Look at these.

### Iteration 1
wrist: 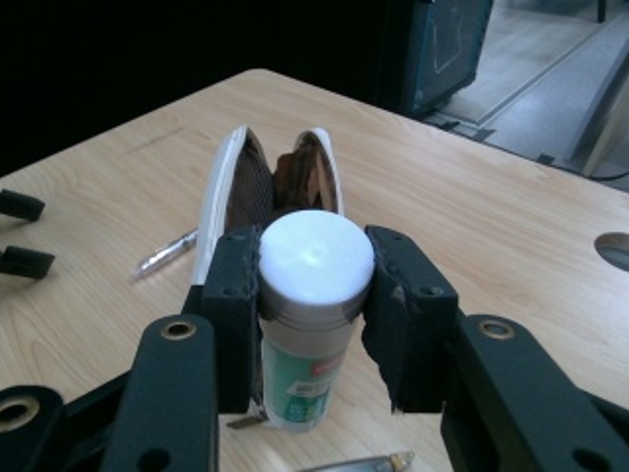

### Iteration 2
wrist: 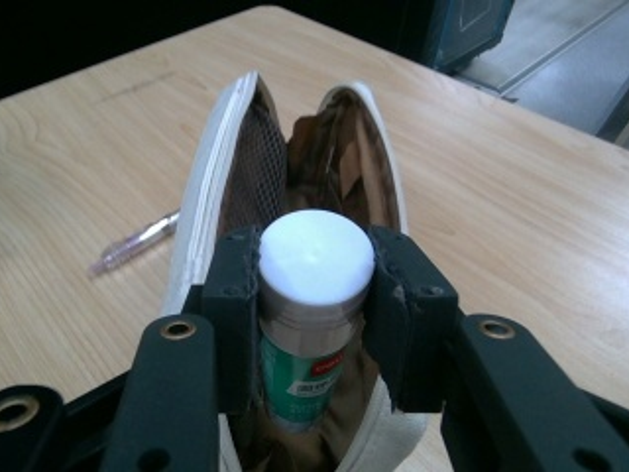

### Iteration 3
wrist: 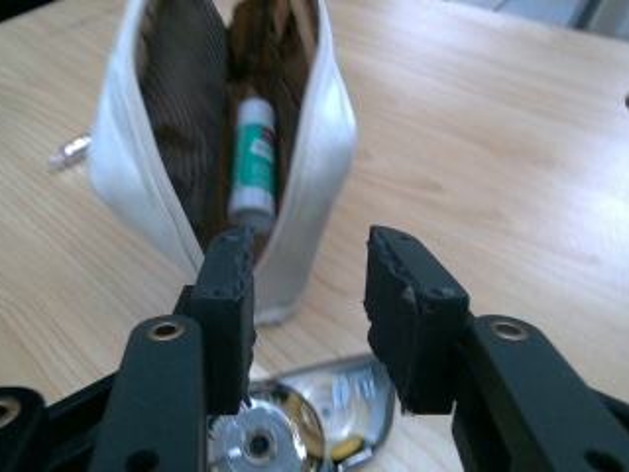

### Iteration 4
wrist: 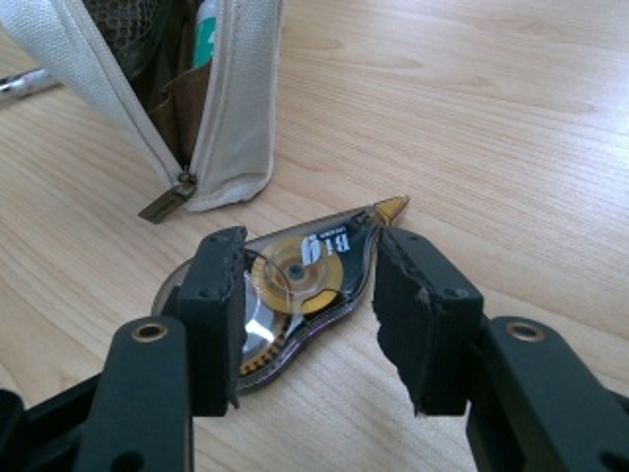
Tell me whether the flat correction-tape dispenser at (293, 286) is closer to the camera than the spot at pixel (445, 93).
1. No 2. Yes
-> 2
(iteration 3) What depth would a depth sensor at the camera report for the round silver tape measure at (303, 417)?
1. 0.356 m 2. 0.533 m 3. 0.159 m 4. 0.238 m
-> 3
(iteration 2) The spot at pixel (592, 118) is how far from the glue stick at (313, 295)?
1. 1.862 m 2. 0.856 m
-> 1
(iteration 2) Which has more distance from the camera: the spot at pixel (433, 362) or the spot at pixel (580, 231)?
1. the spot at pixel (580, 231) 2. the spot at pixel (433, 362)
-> 1
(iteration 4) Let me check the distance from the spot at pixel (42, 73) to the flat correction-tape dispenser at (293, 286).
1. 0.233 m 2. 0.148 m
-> 1
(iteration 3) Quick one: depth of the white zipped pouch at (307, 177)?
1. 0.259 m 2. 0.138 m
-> 2
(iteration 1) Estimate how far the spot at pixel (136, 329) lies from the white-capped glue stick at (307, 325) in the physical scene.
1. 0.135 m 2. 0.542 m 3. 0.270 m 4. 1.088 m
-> 3
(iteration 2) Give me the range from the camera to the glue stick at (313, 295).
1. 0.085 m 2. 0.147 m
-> 1
